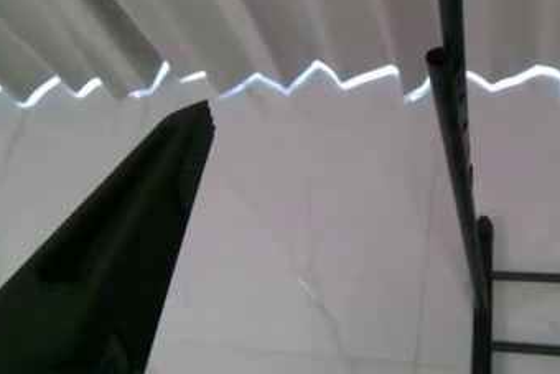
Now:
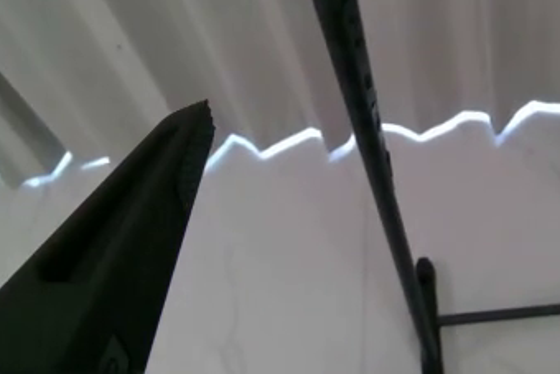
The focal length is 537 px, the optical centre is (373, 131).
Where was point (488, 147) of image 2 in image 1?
[558, 106]
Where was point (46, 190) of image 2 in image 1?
[146, 102]
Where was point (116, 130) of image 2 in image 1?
[211, 49]
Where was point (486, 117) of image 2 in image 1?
[559, 74]
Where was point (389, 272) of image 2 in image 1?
[452, 221]
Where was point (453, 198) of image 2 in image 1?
[519, 157]
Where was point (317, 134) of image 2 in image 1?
[395, 72]
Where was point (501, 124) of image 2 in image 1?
out of view
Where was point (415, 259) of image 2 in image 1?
[477, 212]
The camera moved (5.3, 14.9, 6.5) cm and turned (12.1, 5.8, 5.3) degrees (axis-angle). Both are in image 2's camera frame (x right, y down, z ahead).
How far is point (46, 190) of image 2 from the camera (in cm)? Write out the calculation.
In image 1: (146, 102)
Lens distortion: small
With the camera's turn undone = (146, 102) rotated by (-12.1, -5.8, -5.3) degrees = (78, 243)
Shift in y = 243 - 190 = 53 px
Pixels from centre = 243 - 131 = 112 px
Depth = (focal length · move down - pixels from centre · move ahead) / shift = (537 · 14.9 - 112 · 6.5) / 53 = (8001.3 - 728) / 53 = 7273.3 / 53 = 137.2 cm
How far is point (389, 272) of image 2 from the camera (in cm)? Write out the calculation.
In image 1: (452, 221)
Lens distortion: small
With the camera's turn undone = (452, 221) rotated by (-12.1, -5.8, -5.3) degrees = (414, 336)
Shift in y = 336 - 272 = 64 px
Pixels from centre = 336 - 131 = 205 px
Depth = (focal length · move down - pixels from centre · move ahead) / shift = (537 · 14.9 - 205 · 6.5) / 64 = (8001.3 - 1332.5) / 64 = 6668.8 / 64 = 104.2 cm
